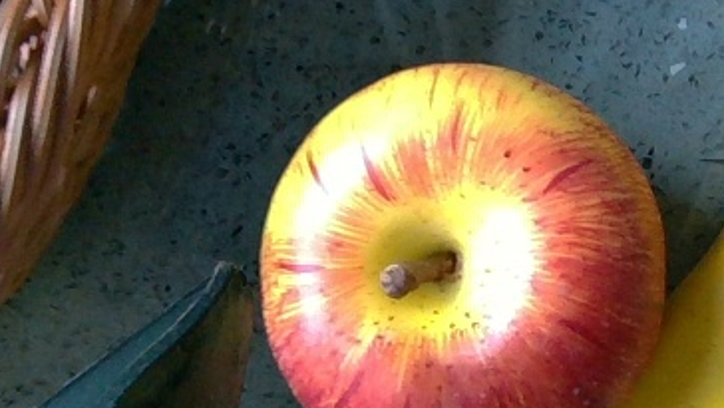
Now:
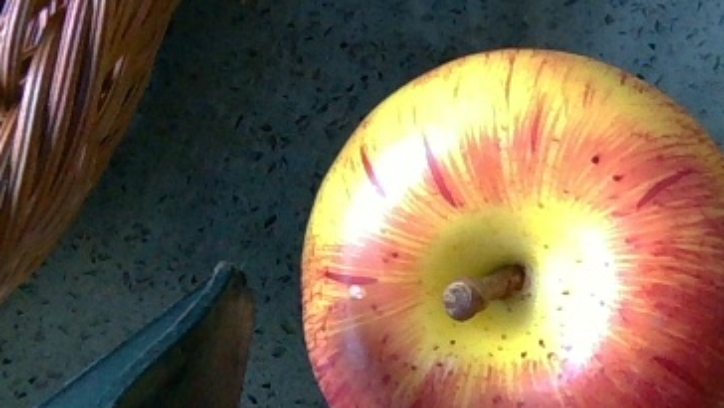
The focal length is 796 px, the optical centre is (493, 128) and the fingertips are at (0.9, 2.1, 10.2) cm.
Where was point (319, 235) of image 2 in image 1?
[274, 232]
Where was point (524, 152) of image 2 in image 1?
[446, 150]
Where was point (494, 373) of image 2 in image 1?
[426, 342]
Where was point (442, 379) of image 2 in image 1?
[382, 349]
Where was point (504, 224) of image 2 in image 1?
[432, 214]
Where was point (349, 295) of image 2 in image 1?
[300, 282]
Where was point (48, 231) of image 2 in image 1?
[32, 247]
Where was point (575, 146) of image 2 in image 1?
[490, 143]
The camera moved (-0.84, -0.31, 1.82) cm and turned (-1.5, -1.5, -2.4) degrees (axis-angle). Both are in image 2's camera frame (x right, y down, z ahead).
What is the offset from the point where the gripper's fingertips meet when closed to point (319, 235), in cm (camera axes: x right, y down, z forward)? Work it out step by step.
Match in image 1: (274, 232)
Lens distortion: small
Corrected for the turn = (274, 232) rotated by (1.5, 1.5, 2.4) degrees = (293, 202)
Parallax in y = 202 − 235 = -33 px
Pixels from centre = 202 − 128 = 74 px
Depth = (focal length × move down − pixels from centre × move ahead) / parallax = (796 × (-0.31) − 74 × 1.82) / (-33) = (-246.76 − 134.68) / (-33) = -381.44 / (-33) = 11.6 cm
Right of the camera = (x − centre x) × depth / focal length = (319 − 493) × 11.6 / 796 = -2.5 cm
Down from the camera = (y − centre y) × depth / focal length = (235 − 128) × 11.6 / 796 = 1.6 cm
From the fingertips = (right, down, depth) − fingertips = (-2.5, 1.6, 11.6) − (0.9, 2.1, 10.2) = (-3.4, -0.5, 1.4) cm
Between the fingers? no
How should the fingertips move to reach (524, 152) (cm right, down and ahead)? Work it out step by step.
Match in image 1: (446, 150)
Lens distortion: small
Corrected for the turn = (446, 150) rotated by (1.5, 1.5, 2.4) degrees = (466, 128)
Parallax in x = 466 − 524 = -58 px
Pixels from centre = 466 − 493 = -27 px
Depth = (focal length × move right − pixels from centre × move ahead) / parallax = (796 × (-0.84) − (-27) × 1.82) / (-58) = (-668.64 − (-49.14)) / (-58) = -619.5 / (-58) = 10.7 cm
Right of the camera = (x − centre x) × depth / focal length = (524 − 493) × 10.7 / 796 = 0.4 cm
Down from the camera = (y − centre y) × depth / focal length = (152 − 128) × 10.7 / 796 = 0.3 cm
From the fingertips = (right, down, depth) − fingertips = (0.4, 0.3, 10.7) − (0.9, 2.1, 10.2) = (-0.5, -1.8, 0.5) cm
Between the fingers? maybe
